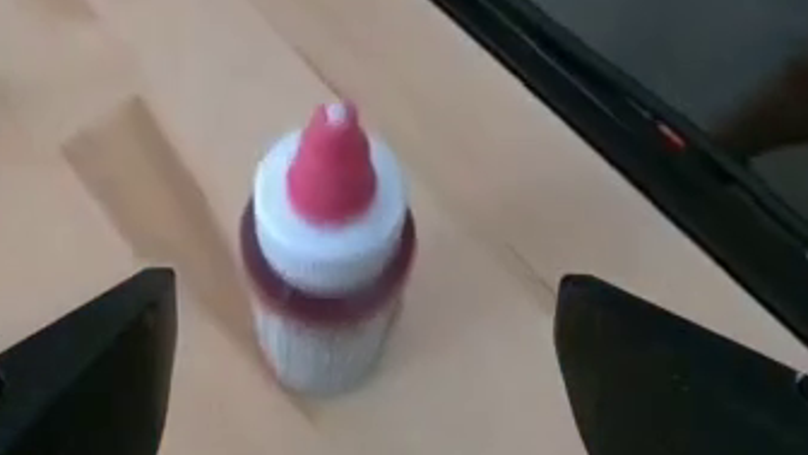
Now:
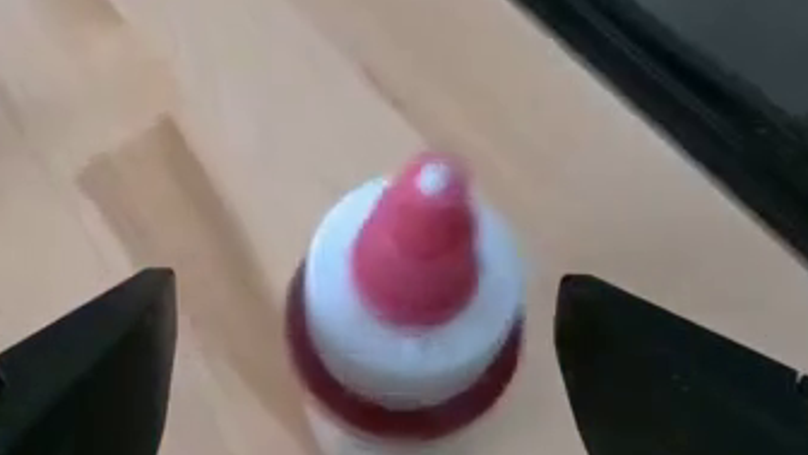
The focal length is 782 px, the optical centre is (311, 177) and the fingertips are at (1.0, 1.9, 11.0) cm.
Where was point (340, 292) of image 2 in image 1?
[279, 205]
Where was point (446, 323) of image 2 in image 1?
[354, 222]
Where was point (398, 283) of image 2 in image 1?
[318, 193]
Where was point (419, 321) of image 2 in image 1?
[334, 221]
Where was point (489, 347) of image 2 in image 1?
[387, 240]
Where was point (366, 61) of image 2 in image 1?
[308, 51]
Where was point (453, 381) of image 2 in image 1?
[363, 268]
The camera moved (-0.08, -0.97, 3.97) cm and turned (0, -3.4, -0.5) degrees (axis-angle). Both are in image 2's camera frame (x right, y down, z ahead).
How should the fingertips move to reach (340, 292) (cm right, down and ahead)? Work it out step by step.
In image 1: (279, 205)
Lens distortion: small
Corrected for the turn = (279, 205) rotated by (0, 3.4, 0.5) degrees = (325, 205)
Disparity in y = 205 − 292 = -87 px
Pixels from centre = 205 − 177 = 28 px
Depth = (focal length × move down − pixels from centre × move ahead) / disparity = (782 × (-0.97) − 28 × 3.97) / (-87) = (-758.54 − 111.16) / (-87) = -869.7 / (-87) = 10.0 cm
Right of the camera = (x − centre x) × depth / focal length = (340 − 311) × 10.0 / 782 = 0.4 cm
Down from the camera = (y − centre y) × depth / focal length = (292 − 177) × 10.0 / 782 = 1.5 cm
Offset = (right, down, depth) − fingertips = (0.4, 1.5, 10.0) − (1.0, 1.9, 11.0) = (-0.6, -0.4, -1.0) cm
Between the fingers? yes
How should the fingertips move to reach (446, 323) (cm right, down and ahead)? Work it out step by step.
In image 1: (354, 222)
Lens distortion: small
Corrected for the turn = (354, 222) rotated by (0, 3.4, 0.5) degrees = (400, 223)
Disparity in y = 223 − 323 = -100 px
Pixels from centre = 223 − 177 = 46 px
Depth = (focal length × move down − pixels from centre × move ahead) / disparity = (782 × (-0.97) − 46 × 3.97) / (-100) = (-758.54 − 182.62) / (-100) = -941.16 / (-100) = 9.4 cm
Right of the camera = (x − centre x) × depth / focal length = (446 − 311) × 9.4 / 782 = 1.6 cm
Down from the camera = (y − centre y) × depth / focal length = (323 − 177) × 9.4 / 782 = 1.8 cm
Offset = (right, down, depth) − fingertips = (1.6, 1.8, 9.4) − (1.0, 1.9, 11.0) = (0.6, -0.1, -1.6) cm
Between the fingers? yes
